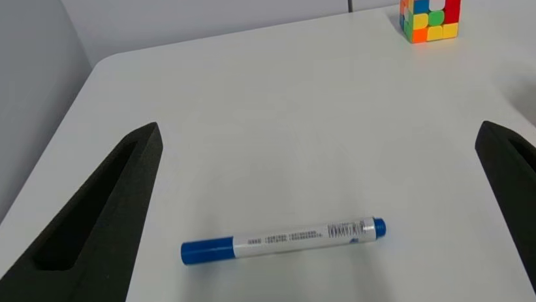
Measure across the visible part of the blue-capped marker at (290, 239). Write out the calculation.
Real size ≈ 14.5 cm
Endpoints: (180, 253), (386, 227)
Size in the image = √((386 - 180)² + (253 - 227)²) = 208 px
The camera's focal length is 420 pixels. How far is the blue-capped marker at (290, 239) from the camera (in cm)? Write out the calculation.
Depth = focal length · real size / size in the image = 420 · 14.5 / 208 = 29.3 cm
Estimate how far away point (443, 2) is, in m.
0.48
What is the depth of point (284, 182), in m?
0.35
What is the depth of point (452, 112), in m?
0.40
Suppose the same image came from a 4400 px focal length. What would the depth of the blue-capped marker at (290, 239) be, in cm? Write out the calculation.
Depth = focal length · real size / size in the image = 4400 · 14.5 / 208 = 306.7 cm
